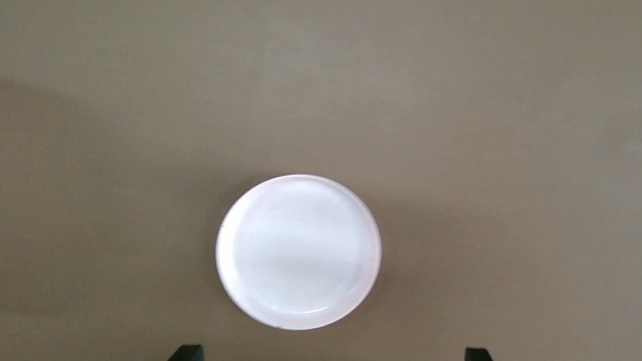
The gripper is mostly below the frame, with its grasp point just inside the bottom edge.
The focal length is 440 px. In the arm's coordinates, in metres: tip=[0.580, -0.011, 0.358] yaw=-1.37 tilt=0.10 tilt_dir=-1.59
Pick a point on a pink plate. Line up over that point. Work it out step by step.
Pink plate: pixel (298, 250)
Going straight down, the gripper lands at: (325, 207)
Offset right in the picture ≈ -0.033 m
Offset up in the picture ≈ -0.051 m
Picture right, in the arm's axes = (cos(yaw), sin(yaw)) = (cos(-1.37), sin(-1.37)) = (0.199, -0.980)
Picture up, in the arm's axes = (-sin(yaw), cos(yaw)) = (0.980, 0.199)
Move = offset right × picture right + offset up × picture up = -0.033 × (0.199, -0.980) + (-0.051) × (0.980, 0.199) = (-0.057, 0.022) m
Goal = tip + move = (0.580, -0.011) + (-0.057, 0.022) = (0.523, 0.011) m
Distance to move = √((-0.057)² + 0.022²) = 0.061 m
Lined up already (within 0.02 m)? 0.061 ≥ 0.02, so no
